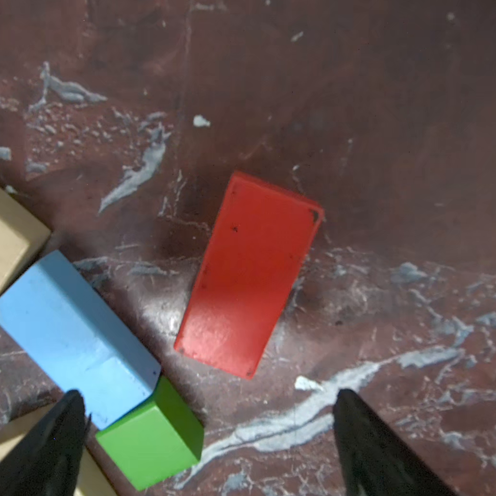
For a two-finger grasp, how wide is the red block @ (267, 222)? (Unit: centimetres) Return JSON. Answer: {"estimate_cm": 2.9}
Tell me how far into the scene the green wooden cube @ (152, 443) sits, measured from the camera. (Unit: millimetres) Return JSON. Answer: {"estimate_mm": 123}
